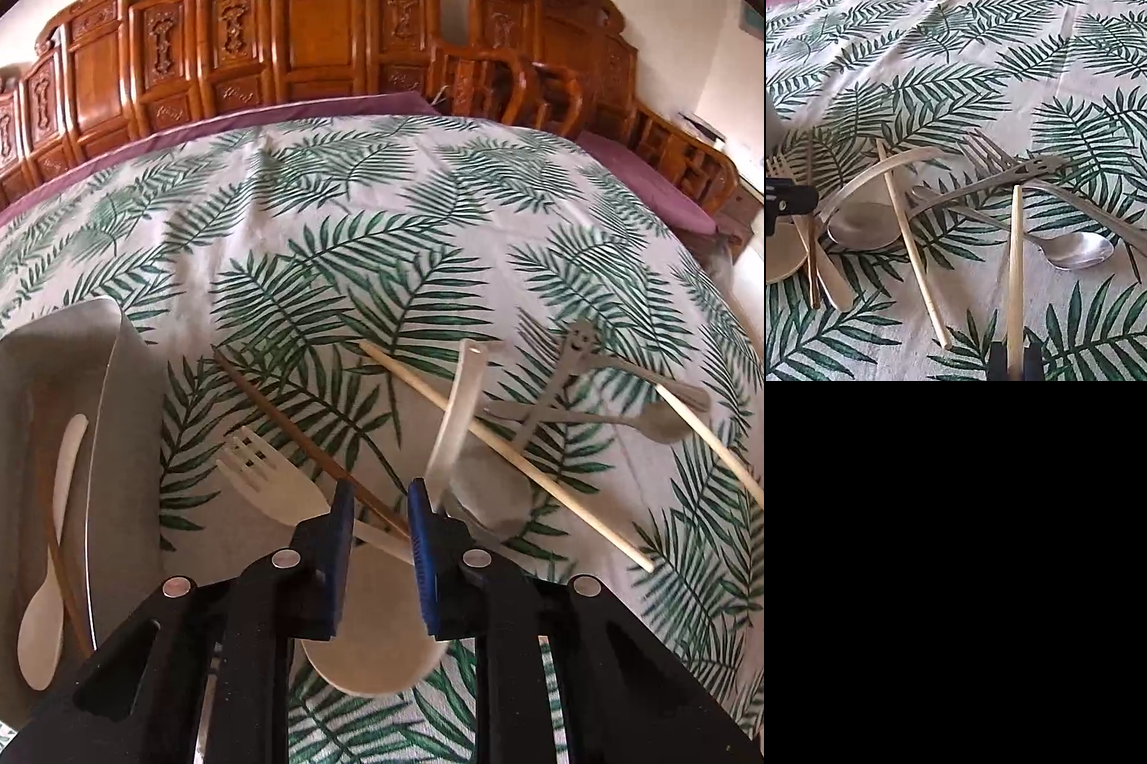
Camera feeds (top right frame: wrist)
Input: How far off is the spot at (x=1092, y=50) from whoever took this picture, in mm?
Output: 403
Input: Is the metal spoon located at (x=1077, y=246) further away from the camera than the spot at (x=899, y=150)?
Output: Nope.
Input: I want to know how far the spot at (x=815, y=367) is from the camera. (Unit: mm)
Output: 210
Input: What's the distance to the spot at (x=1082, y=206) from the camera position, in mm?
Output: 248
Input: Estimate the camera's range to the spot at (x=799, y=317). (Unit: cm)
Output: 23.4
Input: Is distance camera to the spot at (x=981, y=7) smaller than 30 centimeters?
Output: Nope.
